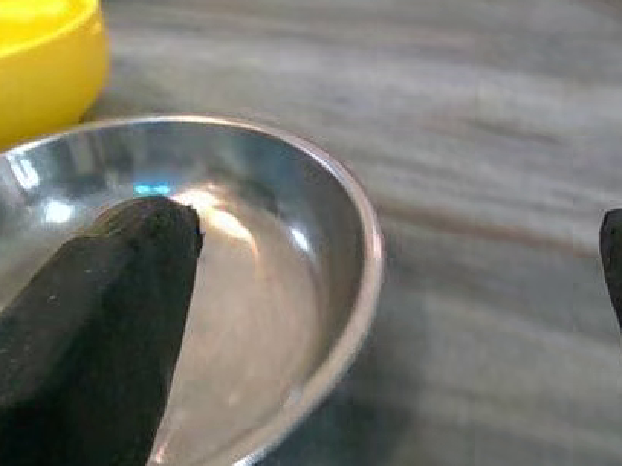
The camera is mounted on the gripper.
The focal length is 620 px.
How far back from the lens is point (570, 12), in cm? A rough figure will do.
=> 37 cm
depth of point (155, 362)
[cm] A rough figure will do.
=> 9 cm
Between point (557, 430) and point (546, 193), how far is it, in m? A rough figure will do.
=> 0.11 m
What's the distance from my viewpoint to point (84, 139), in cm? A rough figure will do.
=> 24 cm
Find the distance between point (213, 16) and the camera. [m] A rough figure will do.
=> 0.40 m
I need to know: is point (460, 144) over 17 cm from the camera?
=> yes
